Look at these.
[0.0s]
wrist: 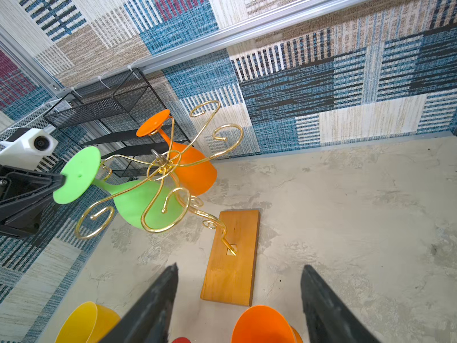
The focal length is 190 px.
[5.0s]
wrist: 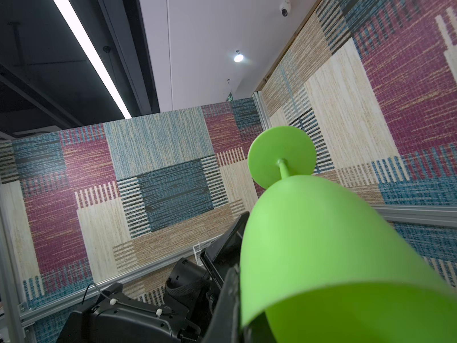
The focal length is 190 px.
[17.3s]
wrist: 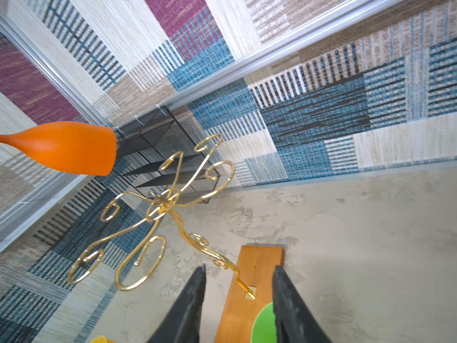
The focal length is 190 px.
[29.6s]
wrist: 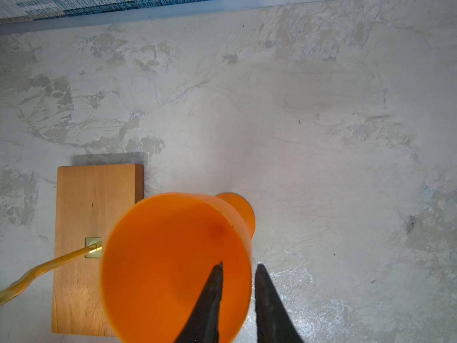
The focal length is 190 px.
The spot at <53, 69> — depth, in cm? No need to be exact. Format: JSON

{"value_cm": 33}

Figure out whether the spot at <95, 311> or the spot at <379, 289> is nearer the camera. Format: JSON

{"value": "spot at <379, 289>"}

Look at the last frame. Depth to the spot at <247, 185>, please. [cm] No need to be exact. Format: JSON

{"value_cm": 26}

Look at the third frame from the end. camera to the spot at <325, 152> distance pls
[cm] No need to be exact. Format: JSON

{"value_cm": 66}

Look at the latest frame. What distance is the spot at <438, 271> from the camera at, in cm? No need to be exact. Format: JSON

{"value_cm": 22}

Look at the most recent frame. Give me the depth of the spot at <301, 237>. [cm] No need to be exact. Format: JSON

{"value_cm": 25}

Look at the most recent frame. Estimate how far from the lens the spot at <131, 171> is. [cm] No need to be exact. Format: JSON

{"value_cm": 27}

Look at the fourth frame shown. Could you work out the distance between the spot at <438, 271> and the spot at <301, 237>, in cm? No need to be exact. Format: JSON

{"value_cm": 16}

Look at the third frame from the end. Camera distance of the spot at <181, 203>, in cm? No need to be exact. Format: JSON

{"value_cm": 80}

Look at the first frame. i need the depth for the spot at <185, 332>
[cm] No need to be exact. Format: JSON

{"value_cm": 44}

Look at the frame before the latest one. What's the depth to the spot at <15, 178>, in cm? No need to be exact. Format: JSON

{"value_cm": 63}

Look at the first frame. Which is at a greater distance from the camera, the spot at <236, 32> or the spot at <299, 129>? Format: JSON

{"value": "spot at <299, 129>"}

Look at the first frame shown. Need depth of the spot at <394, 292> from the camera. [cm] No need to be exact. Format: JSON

{"value_cm": 34}

